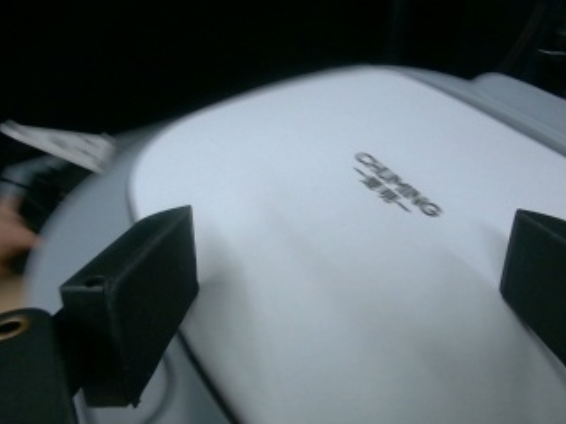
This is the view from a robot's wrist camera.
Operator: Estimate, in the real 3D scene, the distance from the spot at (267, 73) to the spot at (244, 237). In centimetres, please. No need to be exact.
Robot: 147 cm
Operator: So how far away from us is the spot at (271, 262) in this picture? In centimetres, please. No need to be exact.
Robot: 10 cm
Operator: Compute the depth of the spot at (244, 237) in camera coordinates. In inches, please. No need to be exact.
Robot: 4 in
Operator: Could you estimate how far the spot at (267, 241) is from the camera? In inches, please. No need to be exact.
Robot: 4 in
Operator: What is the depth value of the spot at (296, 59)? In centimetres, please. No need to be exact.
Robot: 149 cm
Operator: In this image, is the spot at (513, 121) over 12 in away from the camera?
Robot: no
